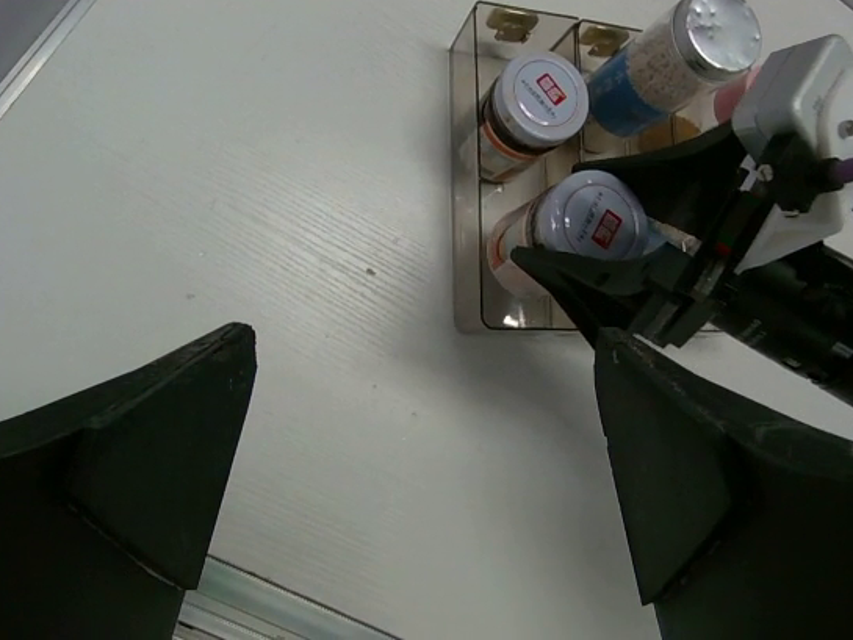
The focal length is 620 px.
Query: The gripper tips — how far from the white-lidded jar seen at 589,216?
Result: 0.199 m
Query: How far is the red logo seen at 547,83 from where the picture was taken?
Result: 0.388 m
Query: Check: the red logo seen at 547,83 lies to the left of the end effector? (Y/N)
Result: N
